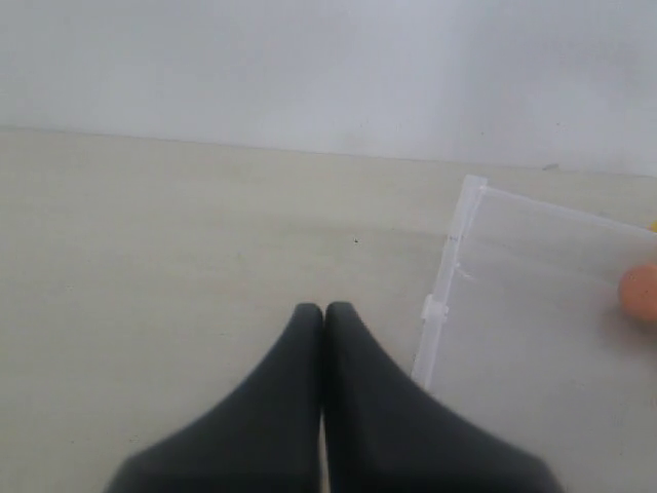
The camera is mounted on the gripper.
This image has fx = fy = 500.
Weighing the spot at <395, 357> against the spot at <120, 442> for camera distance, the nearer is the spot at <120, 442>.
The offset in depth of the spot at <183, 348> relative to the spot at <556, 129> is -26 cm.
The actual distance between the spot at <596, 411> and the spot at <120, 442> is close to 30 cm.
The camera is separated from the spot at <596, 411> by 34 cm.
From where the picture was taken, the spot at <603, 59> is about 56 cm away.
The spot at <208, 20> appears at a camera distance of 53 cm.
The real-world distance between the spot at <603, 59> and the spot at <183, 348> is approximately 52 cm.
